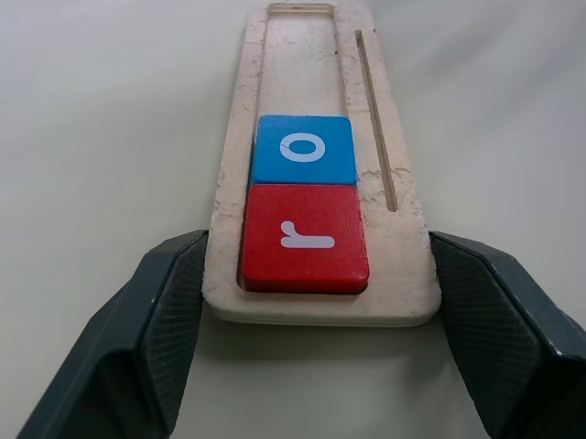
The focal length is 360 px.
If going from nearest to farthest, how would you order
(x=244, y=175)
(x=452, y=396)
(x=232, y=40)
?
(x=452, y=396) < (x=244, y=175) < (x=232, y=40)

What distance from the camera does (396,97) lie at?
6.04 inches

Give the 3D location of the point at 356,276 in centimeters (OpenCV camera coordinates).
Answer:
(1.5, 1.3, 8.6)

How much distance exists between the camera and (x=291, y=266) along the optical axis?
8.5cm

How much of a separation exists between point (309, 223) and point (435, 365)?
0.151 feet

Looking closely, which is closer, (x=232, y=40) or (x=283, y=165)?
(x=283, y=165)

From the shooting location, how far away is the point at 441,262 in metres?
0.088

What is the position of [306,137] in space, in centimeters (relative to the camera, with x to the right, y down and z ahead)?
(0.4, -2.7, 11.3)

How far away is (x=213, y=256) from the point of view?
0.310 ft

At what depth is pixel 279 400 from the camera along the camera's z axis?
0.083 m

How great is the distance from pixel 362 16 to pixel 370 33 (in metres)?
0.017

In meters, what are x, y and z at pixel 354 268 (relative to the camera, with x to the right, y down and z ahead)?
(0.015, 0.011, 0.087)

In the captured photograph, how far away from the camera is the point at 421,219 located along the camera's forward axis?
4.01 inches

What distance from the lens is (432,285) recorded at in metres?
0.089

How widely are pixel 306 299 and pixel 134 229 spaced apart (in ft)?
0.194

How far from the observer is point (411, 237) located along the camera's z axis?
9.9 centimetres

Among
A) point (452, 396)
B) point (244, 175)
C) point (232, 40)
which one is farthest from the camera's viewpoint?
point (232, 40)

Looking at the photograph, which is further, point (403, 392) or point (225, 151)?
point (225, 151)

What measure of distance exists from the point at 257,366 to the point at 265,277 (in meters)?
0.022

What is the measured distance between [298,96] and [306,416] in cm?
11.2

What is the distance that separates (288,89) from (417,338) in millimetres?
106

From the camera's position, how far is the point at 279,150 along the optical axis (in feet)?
0.358

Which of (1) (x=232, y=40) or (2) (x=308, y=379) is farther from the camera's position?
(1) (x=232, y=40)
